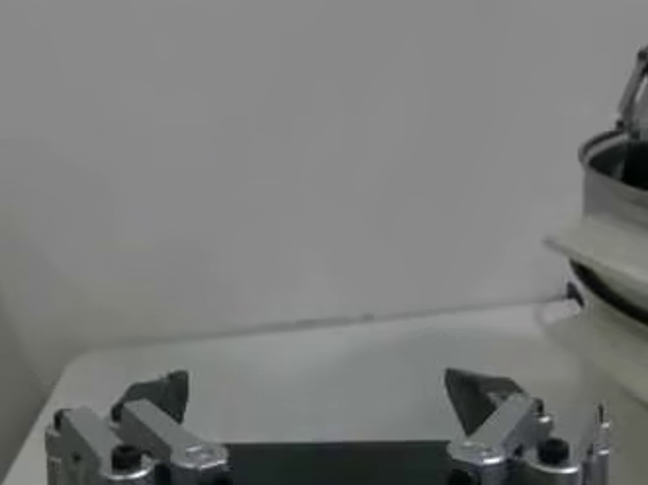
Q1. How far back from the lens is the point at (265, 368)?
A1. It's roughly 63 cm from the lens.

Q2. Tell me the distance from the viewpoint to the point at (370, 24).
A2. It's about 61 cm away.

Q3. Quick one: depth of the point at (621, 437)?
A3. The depth is 41 cm.

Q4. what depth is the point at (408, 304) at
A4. I'd estimate 71 cm.

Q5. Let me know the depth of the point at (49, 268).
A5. Around 67 cm.

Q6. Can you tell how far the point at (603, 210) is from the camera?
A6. 38 cm, roughly.

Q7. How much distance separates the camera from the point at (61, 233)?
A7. 66 cm, roughly.

